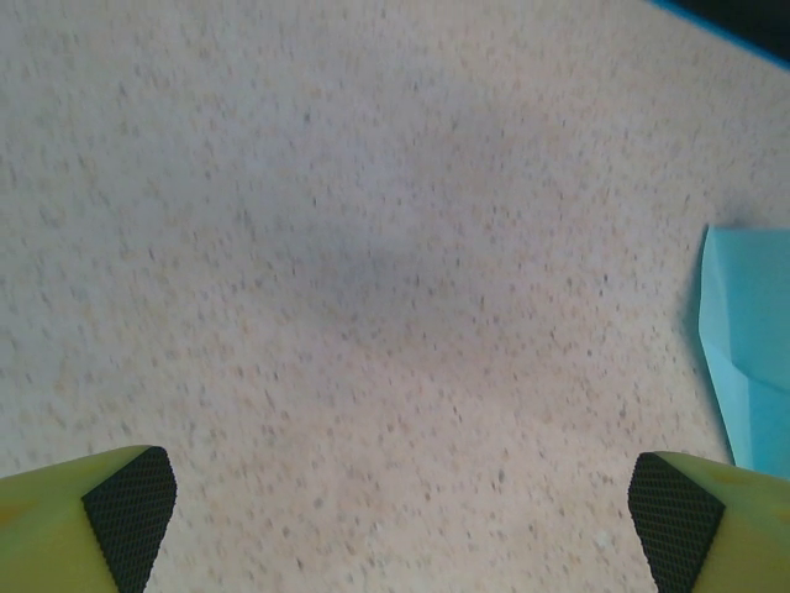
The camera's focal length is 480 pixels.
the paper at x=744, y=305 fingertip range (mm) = 312
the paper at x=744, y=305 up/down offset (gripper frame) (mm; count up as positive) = -73
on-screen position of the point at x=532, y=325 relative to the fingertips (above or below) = above
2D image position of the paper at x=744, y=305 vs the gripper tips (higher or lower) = higher
